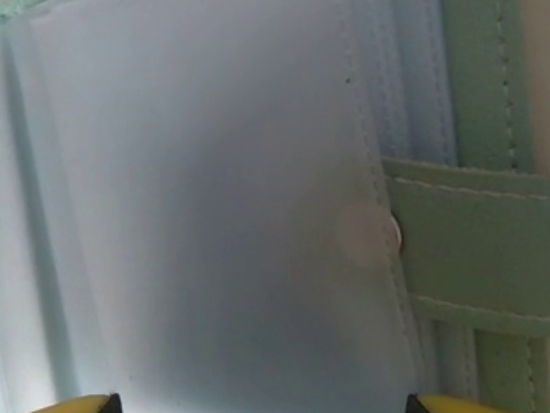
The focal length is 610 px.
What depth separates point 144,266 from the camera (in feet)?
0.330

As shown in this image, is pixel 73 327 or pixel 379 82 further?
pixel 73 327

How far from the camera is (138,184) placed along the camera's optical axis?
0.322ft

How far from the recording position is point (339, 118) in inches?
3.51

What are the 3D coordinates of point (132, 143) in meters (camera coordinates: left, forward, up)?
(0.023, 0.097, 0.010)

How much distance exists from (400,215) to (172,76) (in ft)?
0.133

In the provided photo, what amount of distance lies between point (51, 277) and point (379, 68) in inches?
2.68

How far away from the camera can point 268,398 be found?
0.100m

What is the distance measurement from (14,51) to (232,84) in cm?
4.2

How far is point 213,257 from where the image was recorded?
0.097 m

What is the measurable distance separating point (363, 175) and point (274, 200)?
14mm

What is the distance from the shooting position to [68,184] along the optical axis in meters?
0.103

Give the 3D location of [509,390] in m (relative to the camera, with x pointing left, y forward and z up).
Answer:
(-0.037, 0.096, -0.029)

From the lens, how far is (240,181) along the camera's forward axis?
9.4cm

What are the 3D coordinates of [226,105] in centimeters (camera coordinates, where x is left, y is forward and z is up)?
(0.7, 9.2, 1.5)

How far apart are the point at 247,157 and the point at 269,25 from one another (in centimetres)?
2.0

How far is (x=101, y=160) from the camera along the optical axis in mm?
99

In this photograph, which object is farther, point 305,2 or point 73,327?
point 73,327

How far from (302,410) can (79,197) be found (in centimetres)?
5.1

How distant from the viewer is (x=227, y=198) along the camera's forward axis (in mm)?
95
